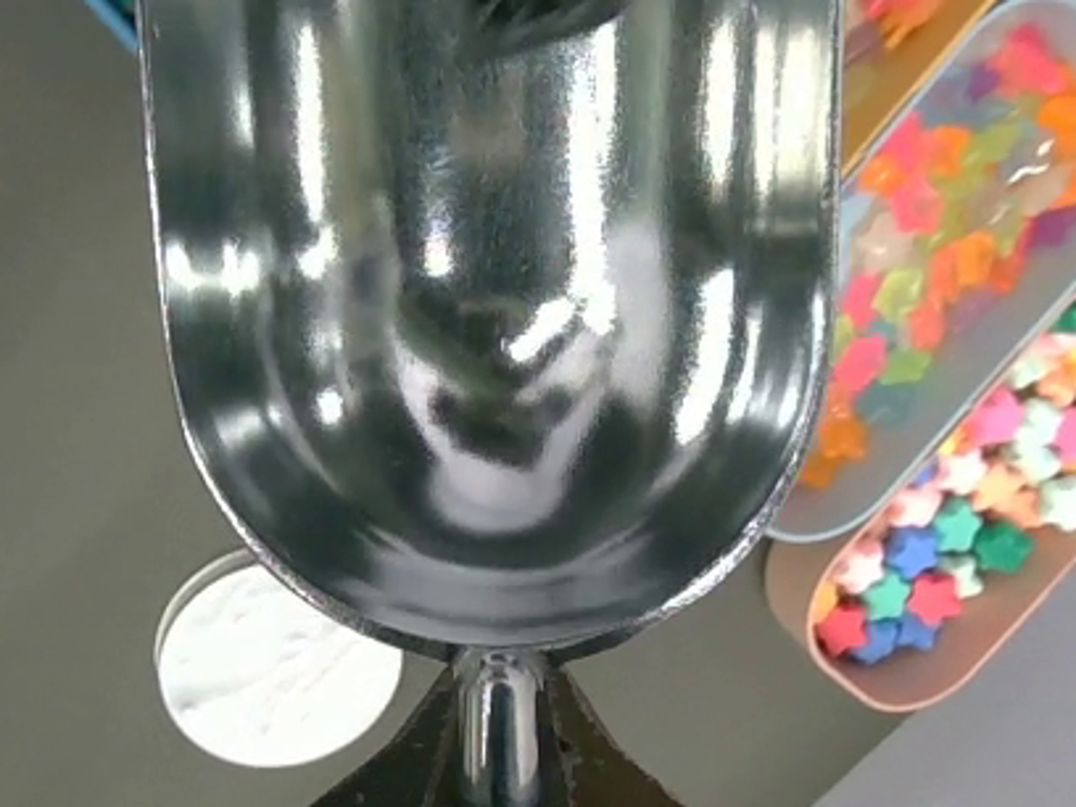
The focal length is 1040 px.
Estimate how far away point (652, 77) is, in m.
0.092
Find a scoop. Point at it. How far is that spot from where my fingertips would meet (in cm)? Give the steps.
Where the fingertips would meet: pixel (506, 682), depth: about 14.9 cm
Scoop: pixel (494, 156), depth: about 9.2 cm
Ahead = object depth - fingertip depth = 9.2 - 14.9 = -5.7 cm
Right of the fingertips: about 0.0 cm
Down from the fingertips: about -5.4 cm
Distance = sqrt(ahead^2 + right^2 + down^2) = sqrt((-5.7)^2 + 0.0^2 + (-5.4)^2) = 7.9 cm
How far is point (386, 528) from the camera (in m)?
0.095
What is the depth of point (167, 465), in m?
0.331
